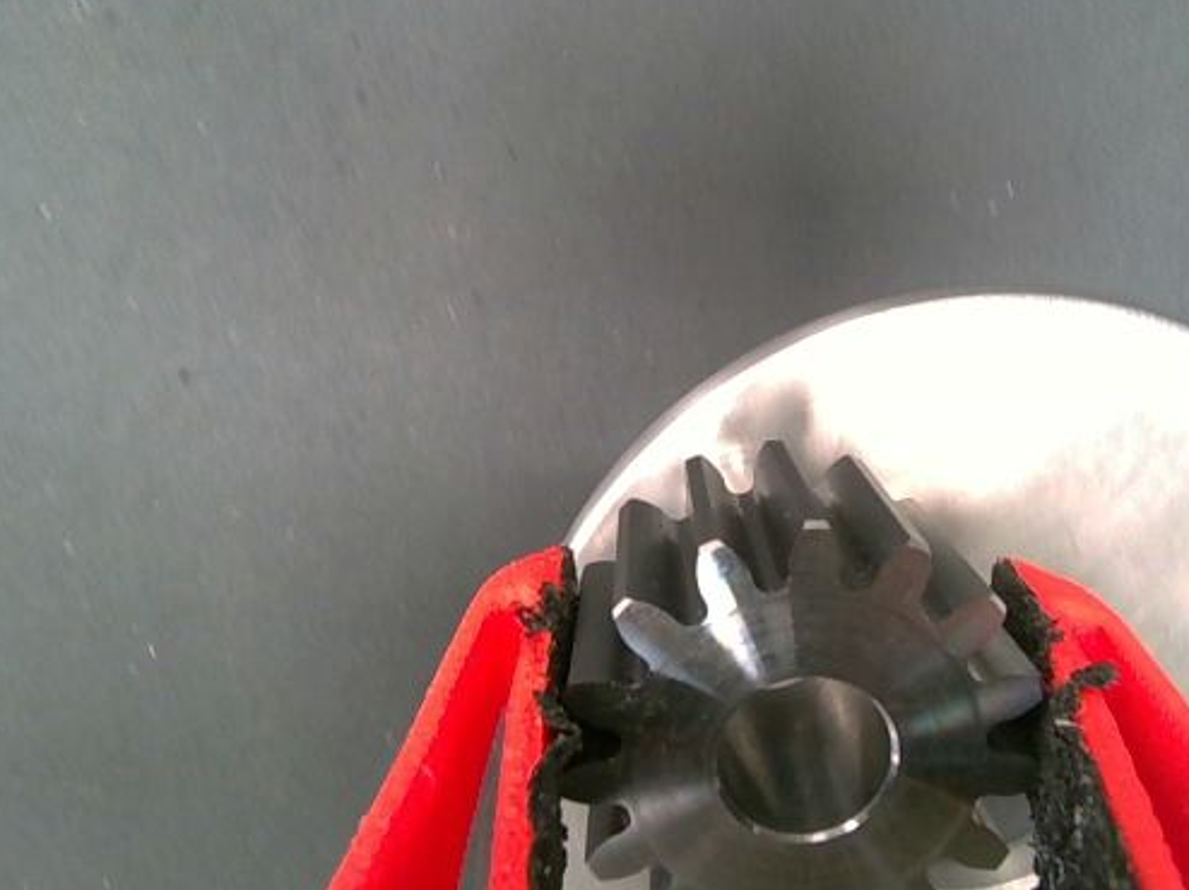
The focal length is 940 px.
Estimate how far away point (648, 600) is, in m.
0.081
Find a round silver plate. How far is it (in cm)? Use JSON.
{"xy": [1089, 438], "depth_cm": 13.1}
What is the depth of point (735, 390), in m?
0.124
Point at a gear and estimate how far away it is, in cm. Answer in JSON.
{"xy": [793, 677], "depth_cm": 7.8}
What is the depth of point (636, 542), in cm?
9.2
